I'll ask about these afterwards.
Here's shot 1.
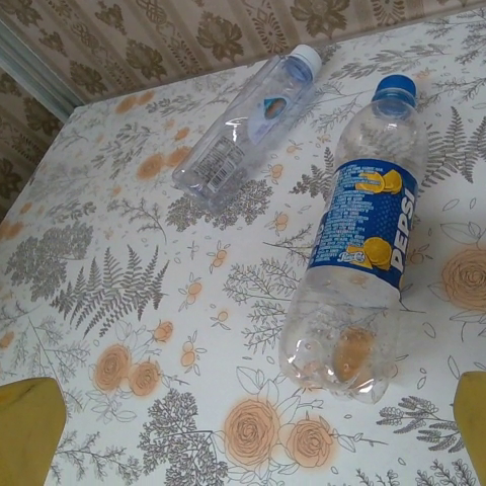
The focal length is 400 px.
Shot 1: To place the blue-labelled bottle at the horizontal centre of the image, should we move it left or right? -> left
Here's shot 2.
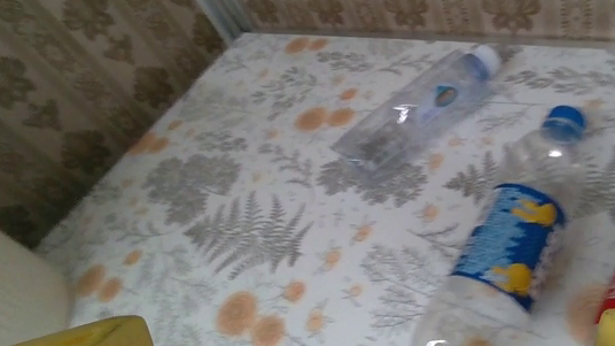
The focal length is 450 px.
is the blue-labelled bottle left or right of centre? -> right
